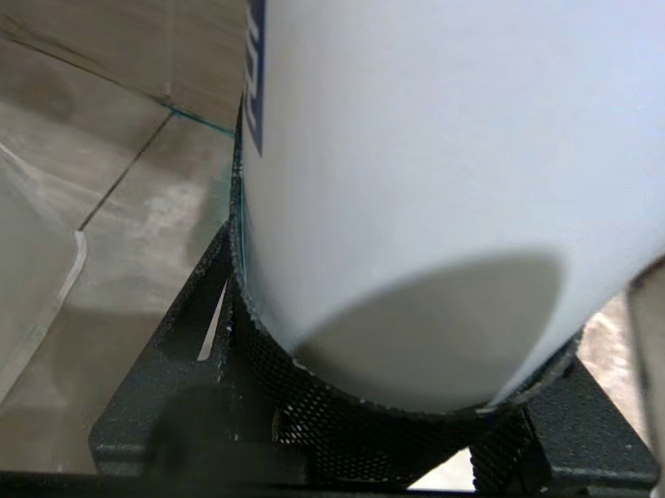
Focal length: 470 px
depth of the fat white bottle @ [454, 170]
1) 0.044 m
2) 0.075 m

1

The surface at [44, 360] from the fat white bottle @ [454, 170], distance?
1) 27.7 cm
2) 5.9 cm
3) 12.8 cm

1

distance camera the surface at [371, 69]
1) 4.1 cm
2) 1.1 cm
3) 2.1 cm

1

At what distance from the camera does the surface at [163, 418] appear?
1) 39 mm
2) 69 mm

2

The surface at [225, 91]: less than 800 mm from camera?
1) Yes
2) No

1

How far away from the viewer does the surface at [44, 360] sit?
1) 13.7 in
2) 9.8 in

2

